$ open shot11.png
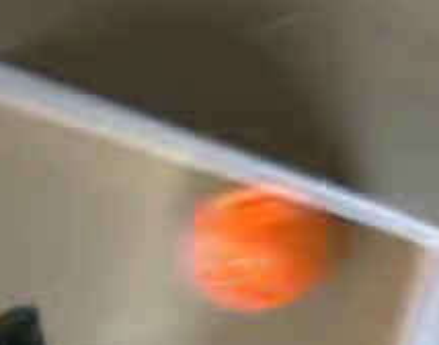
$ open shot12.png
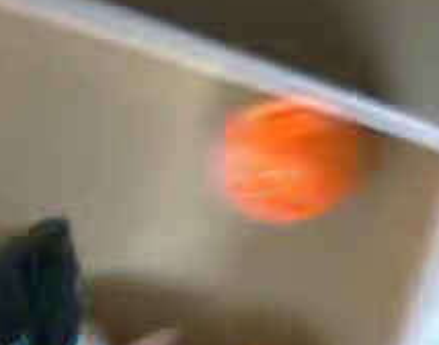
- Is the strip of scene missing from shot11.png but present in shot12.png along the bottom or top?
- Bottom
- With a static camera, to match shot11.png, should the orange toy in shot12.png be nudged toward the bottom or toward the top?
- Toward the bottom
